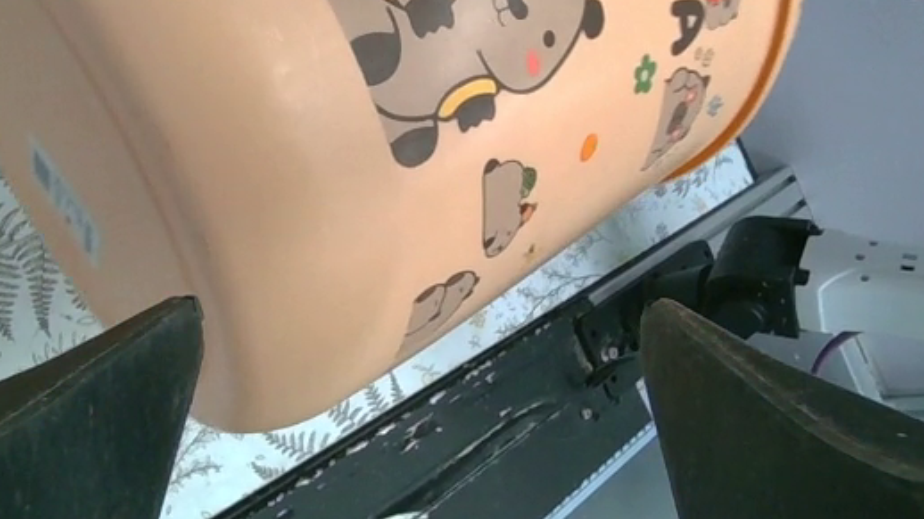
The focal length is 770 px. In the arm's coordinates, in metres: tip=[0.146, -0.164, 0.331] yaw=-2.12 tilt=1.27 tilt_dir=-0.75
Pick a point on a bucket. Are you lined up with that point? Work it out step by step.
Bucket: pixel (263, 81)
Where the gripper would land if lowered vertically: (323, 341)
Error right in the picture ≈ -0.032 m
Error up in the picture ≈ 0.045 m
Picture right, in the arm's axes = (cos(yaw), sin(yaw)) = (cos(-2.12), sin(-2.12)) = (-0.522, -0.853)
Picture up, in the arm's axes = (-sin(yaw), cos(yaw)) = (0.853, -0.522)
Move = error right * picture right + error up * picture up = -0.032 * (-0.522, -0.853) + 0.045 * (0.853, -0.522) = (0.055, 0.004) m
Goal = tip + move = (0.146, -0.164) + (0.055, 0.004) = (0.201, -0.160) m
Distance to move = sqrt(0.055^2 + 0.004^2) = 0.055 m
Lined up (within 0.02 m)? 0.055 >= 0.02, so no
